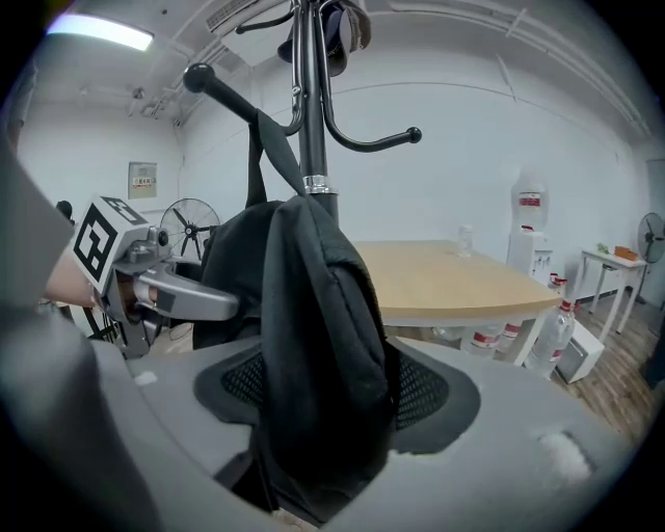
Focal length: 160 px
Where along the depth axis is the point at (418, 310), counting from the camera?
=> About 0.32 m from the camera.
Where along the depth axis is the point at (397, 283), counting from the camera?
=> About 0.45 m from the camera.
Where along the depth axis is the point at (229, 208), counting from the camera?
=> About 1.67 m from the camera.
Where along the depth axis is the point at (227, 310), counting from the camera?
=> About 0.12 m from the camera.
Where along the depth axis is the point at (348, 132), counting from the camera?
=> About 1.07 m from the camera.
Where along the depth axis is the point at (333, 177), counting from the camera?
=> About 1.22 m from the camera.
